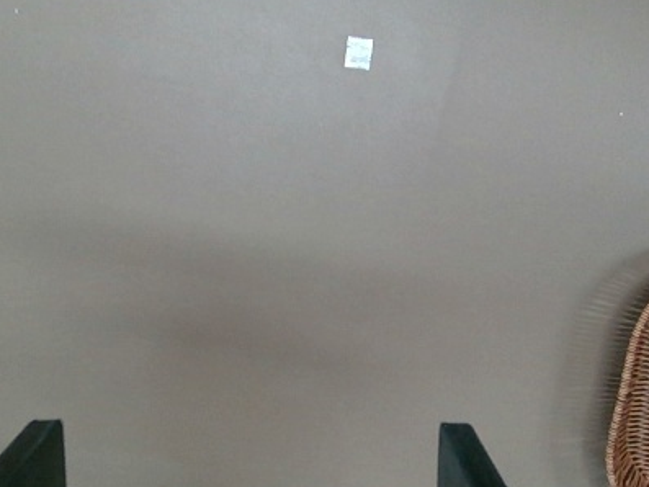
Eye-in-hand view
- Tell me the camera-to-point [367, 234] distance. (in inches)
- Approx. 24.0 inches.
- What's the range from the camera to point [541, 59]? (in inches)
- Approx. 23.1 inches.
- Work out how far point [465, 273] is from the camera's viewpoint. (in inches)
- Approx. 24.6 inches.
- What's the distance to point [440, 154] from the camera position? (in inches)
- Approx. 23.6 inches.
